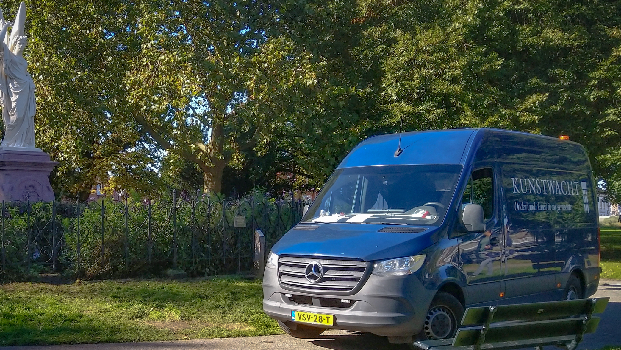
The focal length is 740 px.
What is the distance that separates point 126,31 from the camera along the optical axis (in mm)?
21819

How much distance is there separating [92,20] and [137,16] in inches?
68.2

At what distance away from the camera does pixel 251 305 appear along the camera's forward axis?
35.6ft

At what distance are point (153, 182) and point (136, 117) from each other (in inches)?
358

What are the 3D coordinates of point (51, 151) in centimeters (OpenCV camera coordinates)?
(-884, -82, 2490)

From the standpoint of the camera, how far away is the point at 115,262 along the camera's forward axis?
42.0 ft

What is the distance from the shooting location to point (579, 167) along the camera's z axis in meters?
11.1

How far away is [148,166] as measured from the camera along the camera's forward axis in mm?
31662

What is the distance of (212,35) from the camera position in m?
20.8

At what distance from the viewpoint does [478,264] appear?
8.36 meters

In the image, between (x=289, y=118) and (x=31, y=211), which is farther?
(x=289, y=118)

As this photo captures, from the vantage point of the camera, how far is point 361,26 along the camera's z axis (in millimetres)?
22294

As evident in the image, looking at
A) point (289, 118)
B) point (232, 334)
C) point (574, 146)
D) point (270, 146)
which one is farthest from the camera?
point (270, 146)

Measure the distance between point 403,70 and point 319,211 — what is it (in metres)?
11.6

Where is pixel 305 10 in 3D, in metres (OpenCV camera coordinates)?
(-0.14, -4.60, 20.60)

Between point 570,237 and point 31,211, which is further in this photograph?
point 31,211

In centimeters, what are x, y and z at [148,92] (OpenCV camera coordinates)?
(-430, -219, 1951)

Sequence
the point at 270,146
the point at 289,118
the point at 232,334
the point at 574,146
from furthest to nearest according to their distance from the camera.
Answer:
the point at 270,146 → the point at 289,118 → the point at 574,146 → the point at 232,334

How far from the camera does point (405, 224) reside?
815 cm

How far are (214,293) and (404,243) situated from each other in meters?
4.81

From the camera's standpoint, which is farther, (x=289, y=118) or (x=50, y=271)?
(x=289, y=118)

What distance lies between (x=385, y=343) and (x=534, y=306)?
7.99 feet

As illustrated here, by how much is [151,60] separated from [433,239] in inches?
538
